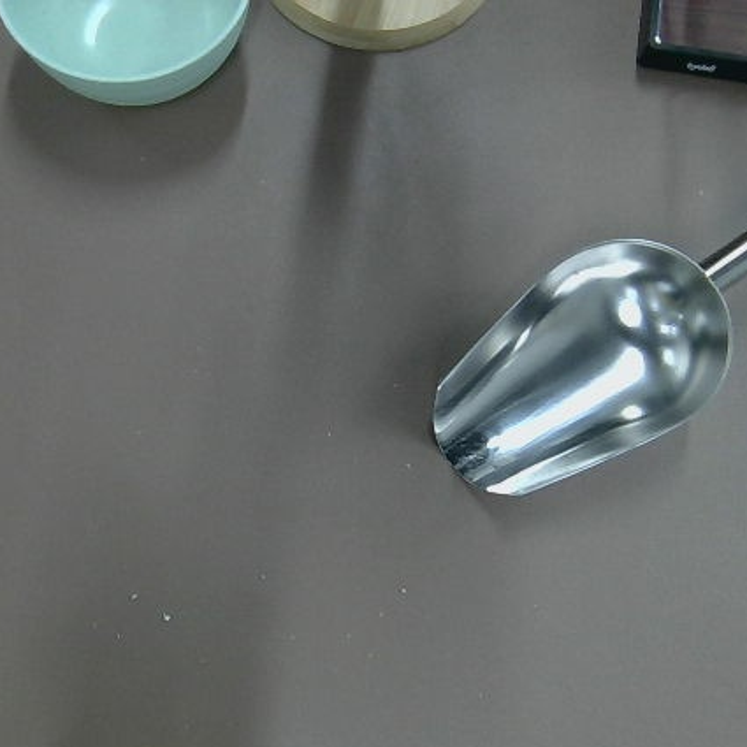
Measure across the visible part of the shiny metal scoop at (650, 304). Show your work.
Real size ~ 8.9 cm
Opposite edges: (619, 240), (701, 405)
Apparent size = sqrt((701 - 619)**2 + (405 - 240)**2) = 184 px
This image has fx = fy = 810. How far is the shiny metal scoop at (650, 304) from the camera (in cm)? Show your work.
Depth = focal length * real size / apparent size = 810 * 8.9 / 184 = 39.2 cm
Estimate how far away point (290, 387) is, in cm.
42.6
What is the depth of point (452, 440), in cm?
41.1
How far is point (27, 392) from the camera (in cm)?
42.6
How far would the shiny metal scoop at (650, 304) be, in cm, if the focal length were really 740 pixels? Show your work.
Depth = focal length * real size / apparent size = 740 * 8.9 / 184 = 35.8 cm
